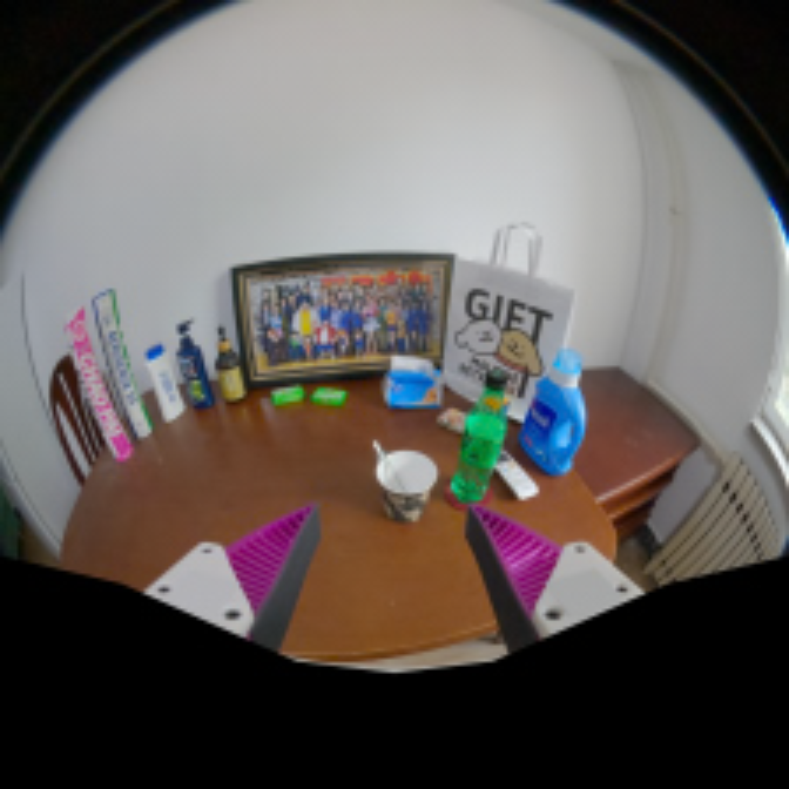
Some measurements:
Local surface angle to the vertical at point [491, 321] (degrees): 3
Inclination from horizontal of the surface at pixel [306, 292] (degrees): 77
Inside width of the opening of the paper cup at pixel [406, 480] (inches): 3
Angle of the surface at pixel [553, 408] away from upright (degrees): 3
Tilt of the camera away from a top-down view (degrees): 58
